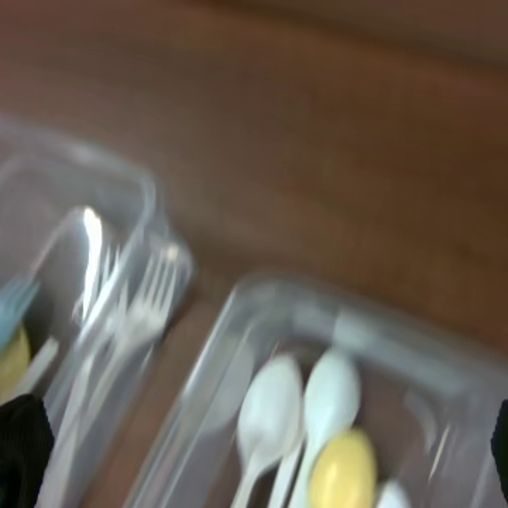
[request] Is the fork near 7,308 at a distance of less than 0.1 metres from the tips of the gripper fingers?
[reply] No
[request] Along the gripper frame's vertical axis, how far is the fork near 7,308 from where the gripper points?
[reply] Down by 0.086 metres
